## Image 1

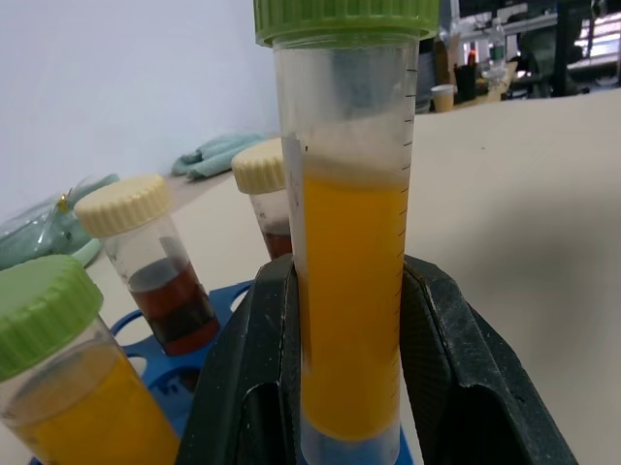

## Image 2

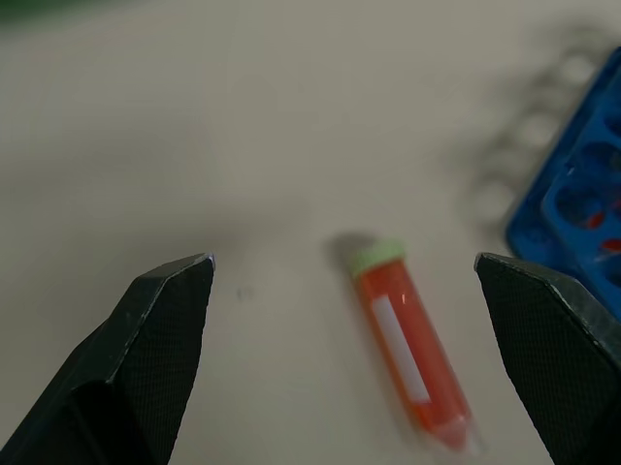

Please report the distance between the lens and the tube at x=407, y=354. Looks like 19.9 cm.
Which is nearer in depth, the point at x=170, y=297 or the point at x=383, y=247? Should be the point at x=170, y=297.
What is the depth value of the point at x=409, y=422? Looks like 20.6 cm.
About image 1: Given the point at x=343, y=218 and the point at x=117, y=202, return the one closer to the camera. That would be the point at x=343, y=218.
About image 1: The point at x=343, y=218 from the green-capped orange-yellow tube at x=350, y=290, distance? Just about 1.5 cm.
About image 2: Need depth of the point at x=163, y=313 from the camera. Approximately 7.1 cm.
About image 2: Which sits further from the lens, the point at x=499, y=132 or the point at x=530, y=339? I think the point at x=499, y=132.
